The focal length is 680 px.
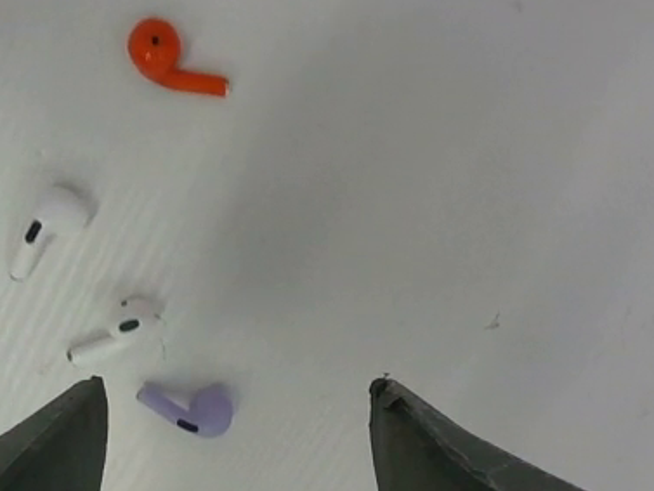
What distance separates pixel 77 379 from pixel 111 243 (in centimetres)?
4.8

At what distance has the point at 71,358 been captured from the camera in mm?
211

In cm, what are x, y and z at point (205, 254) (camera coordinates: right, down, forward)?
(-4.0, 0.3, 22.1)

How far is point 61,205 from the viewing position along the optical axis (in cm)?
19.6

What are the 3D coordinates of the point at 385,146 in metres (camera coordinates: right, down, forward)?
(0.019, -0.032, 0.231)

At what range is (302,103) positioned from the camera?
0.724ft

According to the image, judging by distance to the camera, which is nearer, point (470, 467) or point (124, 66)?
point (470, 467)

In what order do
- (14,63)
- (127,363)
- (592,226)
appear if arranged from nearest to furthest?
1. (14,63)
2. (127,363)
3. (592,226)

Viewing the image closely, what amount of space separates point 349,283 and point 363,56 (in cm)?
7.4

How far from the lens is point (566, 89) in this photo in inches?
9.64

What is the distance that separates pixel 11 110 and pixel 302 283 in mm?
107

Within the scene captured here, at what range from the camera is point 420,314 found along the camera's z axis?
24.7 centimetres

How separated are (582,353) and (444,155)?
9.7cm

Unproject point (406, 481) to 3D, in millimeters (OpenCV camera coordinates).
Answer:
(14, 41, 116)

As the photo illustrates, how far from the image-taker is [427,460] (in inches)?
4.12

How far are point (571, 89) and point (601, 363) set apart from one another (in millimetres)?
104

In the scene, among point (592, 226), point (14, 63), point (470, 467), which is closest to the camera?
point (470, 467)

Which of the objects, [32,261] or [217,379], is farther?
[217,379]

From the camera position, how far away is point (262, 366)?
234 millimetres

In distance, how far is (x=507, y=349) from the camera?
259 mm

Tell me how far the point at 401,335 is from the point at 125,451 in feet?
0.349

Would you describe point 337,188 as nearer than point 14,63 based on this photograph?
No

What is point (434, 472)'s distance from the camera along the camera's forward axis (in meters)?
0.100
